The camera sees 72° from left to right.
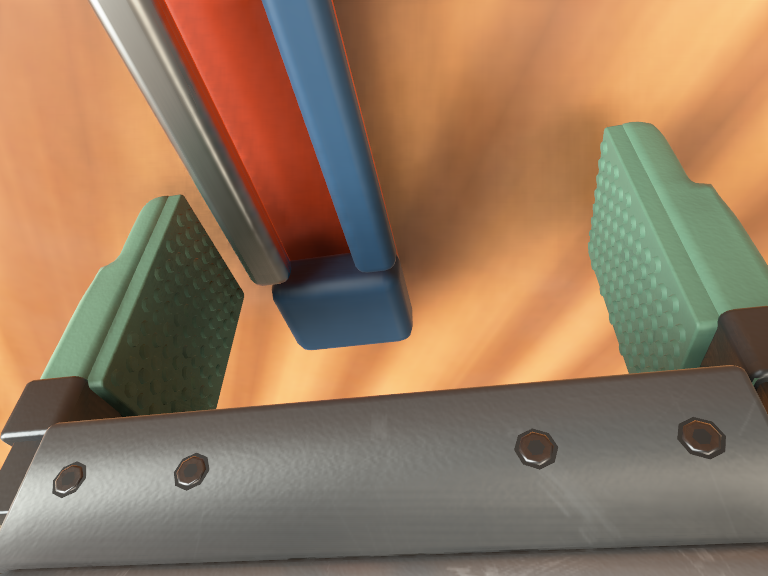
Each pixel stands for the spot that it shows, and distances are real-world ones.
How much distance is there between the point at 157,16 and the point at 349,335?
0.287 feet

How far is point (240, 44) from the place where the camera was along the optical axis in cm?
9.8

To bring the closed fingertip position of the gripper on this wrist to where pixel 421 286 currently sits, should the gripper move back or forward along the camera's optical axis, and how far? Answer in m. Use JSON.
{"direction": "forward", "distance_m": 0.034}

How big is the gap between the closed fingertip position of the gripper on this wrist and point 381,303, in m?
0.02

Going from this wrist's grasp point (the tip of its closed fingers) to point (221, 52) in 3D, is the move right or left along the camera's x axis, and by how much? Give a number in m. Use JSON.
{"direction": "left", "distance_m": 0.034}

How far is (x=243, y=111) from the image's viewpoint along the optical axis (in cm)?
10.9

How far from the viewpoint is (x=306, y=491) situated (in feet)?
0.21

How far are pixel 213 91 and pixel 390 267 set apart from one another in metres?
0.05

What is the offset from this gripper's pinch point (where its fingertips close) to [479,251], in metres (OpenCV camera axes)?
(0.025, 0.005, 0.022)

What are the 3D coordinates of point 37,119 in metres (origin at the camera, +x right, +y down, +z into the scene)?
(-0.081, -0.039, 0.122)

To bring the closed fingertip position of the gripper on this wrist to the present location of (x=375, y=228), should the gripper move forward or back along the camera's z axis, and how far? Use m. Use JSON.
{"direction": "back", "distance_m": 0.019}

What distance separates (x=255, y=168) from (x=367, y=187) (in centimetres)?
3.1

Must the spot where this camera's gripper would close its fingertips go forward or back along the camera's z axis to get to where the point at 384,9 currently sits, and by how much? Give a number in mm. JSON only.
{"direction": "back", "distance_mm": 28}

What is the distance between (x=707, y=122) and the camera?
0.394ft

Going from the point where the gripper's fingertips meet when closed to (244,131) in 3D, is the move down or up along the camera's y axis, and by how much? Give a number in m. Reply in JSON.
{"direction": "up", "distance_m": 0.018}

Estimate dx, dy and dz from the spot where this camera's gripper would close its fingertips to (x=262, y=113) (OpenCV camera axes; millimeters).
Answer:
(-28, -20, -21)

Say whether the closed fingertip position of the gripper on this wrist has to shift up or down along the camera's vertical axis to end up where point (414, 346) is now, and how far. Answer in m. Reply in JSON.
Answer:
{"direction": "down", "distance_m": 0.037}

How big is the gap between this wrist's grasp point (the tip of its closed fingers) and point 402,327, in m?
0.03

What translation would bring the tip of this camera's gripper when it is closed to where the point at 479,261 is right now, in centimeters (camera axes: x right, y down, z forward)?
(2.6, 0.8, 2.5)

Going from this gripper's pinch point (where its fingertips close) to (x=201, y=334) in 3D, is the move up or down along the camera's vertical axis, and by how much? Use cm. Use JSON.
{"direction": "down", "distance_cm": 2.7}
